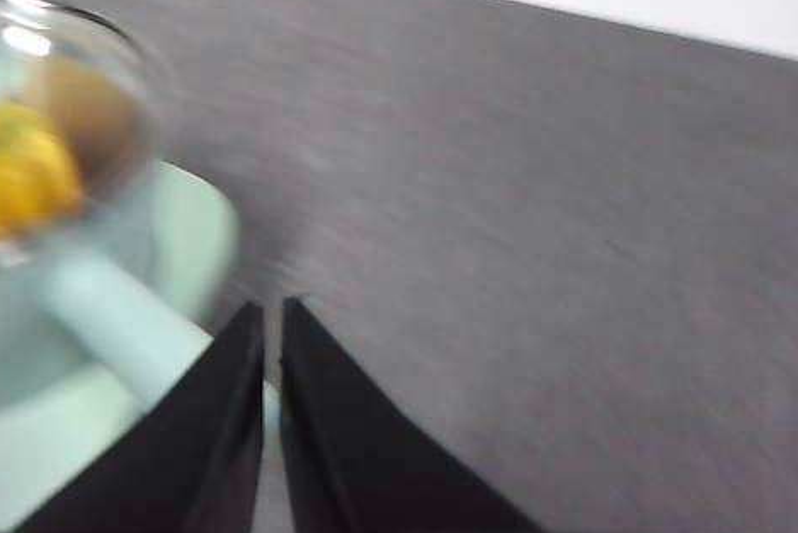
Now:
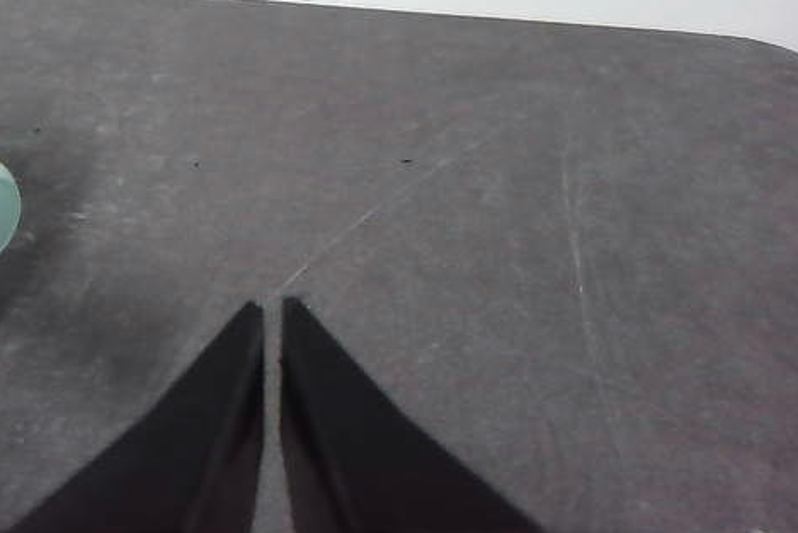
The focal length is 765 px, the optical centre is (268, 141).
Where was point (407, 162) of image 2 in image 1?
[611, 245]
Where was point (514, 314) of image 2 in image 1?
[696, 464]
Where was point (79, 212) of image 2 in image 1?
[286, 263]
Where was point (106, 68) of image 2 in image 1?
[319, 79]
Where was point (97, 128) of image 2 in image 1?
[309, 159]
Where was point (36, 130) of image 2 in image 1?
[254, 154]
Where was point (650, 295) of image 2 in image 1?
out of view
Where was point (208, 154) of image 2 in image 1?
[410, 207]
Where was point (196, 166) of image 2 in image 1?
[398, 221]
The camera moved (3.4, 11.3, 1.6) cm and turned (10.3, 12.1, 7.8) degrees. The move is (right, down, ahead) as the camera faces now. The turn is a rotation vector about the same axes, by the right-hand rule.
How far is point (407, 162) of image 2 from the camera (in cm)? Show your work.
Same point in image 1: (611, 245)
Lens distortion: small
Without the rotation = (611, 245) rotated by (-10.3, -12.1, -7.8) degrees = (459, 341)
Shift in y = 341 - 162 = 179 px
Pixels from centre = 341 - 141 = 200 px
Depth = (focal length × move down - pixels from centre × move ahead) / shift = (765 × 11.3 - 200 × 1.6) / 179 = (8644.5 - 320) / 179 = 8324.5 / 179 = 46.5 cm
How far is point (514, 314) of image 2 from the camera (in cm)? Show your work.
Same point in image 1: (696, 464)
Lens distortion: small
Without the rotation = (696, 464) rotated by (-10.3, -12.1, -7.8) degrees = (577, 546)
Shift in y = 546 - 314 = 232 px
Pixels from centre = 546 - 141 = 405 px
Depth = (focal length × move down - pixels from centre × move ahead) / shift = (765 × 11.3 - 405 × 1.6) / 232 = (8644.5 - 648) / 232 = 7996.5 / 232 = 34.5 cm
